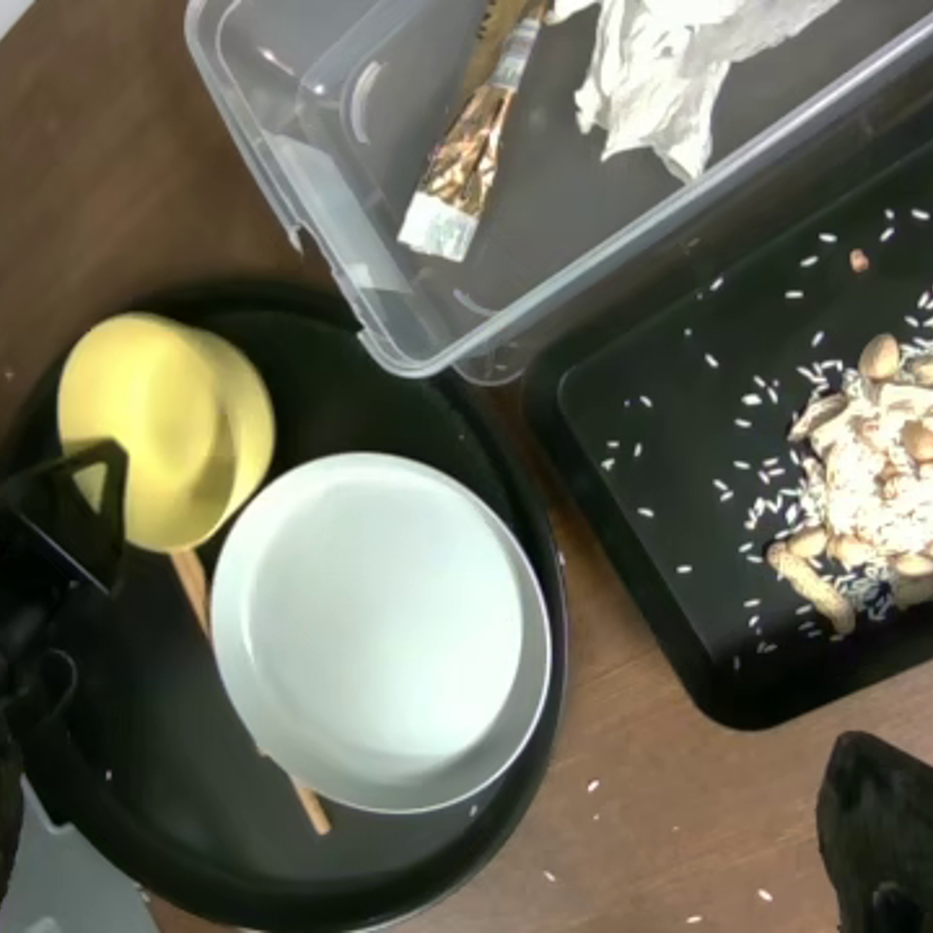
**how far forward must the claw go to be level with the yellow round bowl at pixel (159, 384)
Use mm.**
About 357mm.

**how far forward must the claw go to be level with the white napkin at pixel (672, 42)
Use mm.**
About 322mm.

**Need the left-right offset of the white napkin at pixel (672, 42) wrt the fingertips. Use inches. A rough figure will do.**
It's 4in right.

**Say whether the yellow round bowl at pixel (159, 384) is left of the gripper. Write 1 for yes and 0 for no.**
1

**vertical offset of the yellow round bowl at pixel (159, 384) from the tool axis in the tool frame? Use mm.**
The gripper should go 78mm down.

